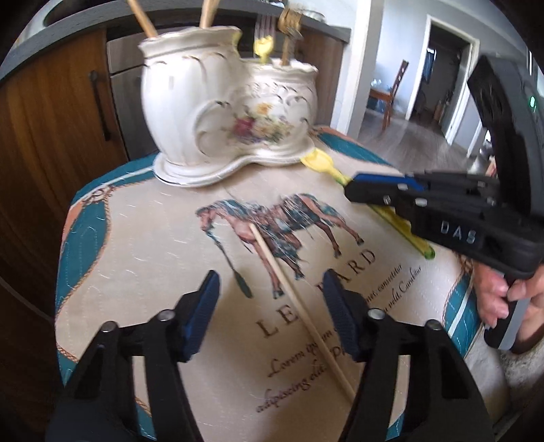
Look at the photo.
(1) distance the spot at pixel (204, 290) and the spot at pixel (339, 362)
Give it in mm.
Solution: about 93 millimeters
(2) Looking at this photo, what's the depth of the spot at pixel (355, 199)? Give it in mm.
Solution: about 150 millimeters
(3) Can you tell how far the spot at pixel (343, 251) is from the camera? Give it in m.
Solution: about 0.164 meters
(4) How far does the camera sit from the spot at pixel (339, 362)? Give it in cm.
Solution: about 10.5 centimeters
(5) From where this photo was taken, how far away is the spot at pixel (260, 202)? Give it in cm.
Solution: about 19.7 centimeters
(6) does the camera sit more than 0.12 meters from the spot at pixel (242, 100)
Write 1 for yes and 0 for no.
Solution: 1
